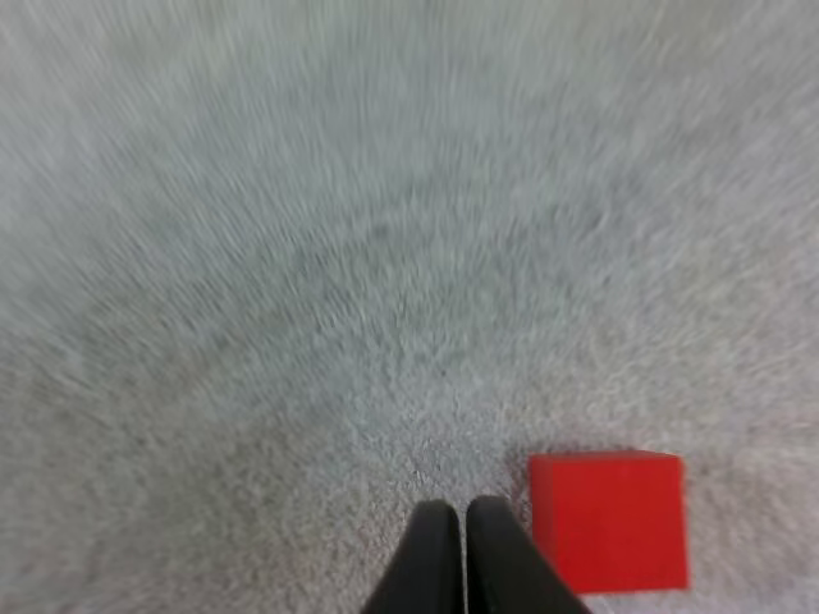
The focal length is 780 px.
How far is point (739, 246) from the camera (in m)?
0.279
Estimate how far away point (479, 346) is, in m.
0.273
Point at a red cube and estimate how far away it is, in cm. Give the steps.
Location: (607, 508)
Opposite edges: (533, 525), (684, 518)
Apparent size = √((684 - 533)² + (525 - 518)²) = 151 px
Actual size ≈ 4.8 cm
Distance = focal length · actual size / apparent size = 780 · 4.8 / 151 = 24.8 cm
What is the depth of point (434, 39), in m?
0.280
